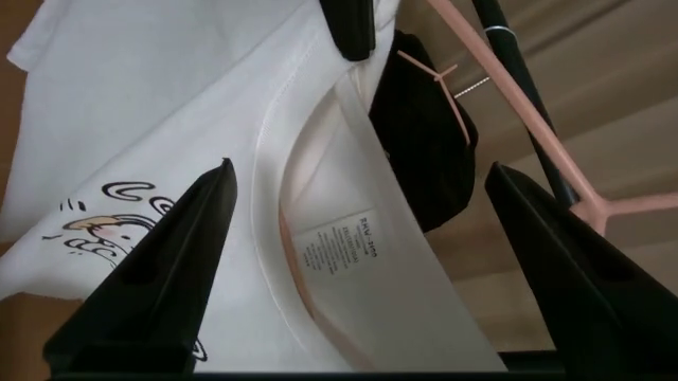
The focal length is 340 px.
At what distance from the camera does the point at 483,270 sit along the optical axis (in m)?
0.734

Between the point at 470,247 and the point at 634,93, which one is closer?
the point at 634,93

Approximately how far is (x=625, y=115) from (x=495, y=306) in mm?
440

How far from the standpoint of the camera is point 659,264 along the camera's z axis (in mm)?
512

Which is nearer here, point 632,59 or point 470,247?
point 632,59

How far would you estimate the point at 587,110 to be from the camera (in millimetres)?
537

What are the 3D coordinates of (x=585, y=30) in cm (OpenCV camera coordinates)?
(37.9, -24.9, 51.7)

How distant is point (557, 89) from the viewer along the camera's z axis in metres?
0.559

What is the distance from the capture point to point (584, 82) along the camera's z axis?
1.746 feet

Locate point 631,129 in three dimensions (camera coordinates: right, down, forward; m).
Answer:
(0.436, -0.093, 0.501)

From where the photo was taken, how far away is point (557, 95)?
0.561 metres

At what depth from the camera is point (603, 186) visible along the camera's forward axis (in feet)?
1.779

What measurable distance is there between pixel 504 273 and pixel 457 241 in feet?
0.373

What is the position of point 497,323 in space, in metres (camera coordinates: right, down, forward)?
(0.348, 0.286, 0.741)

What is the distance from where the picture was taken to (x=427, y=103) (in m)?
0.481

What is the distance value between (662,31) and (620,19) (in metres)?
0.053

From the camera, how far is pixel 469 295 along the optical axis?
2.551 ft

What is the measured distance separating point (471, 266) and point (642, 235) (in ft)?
0.998

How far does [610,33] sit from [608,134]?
0.149m

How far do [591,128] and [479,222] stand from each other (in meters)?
0.264
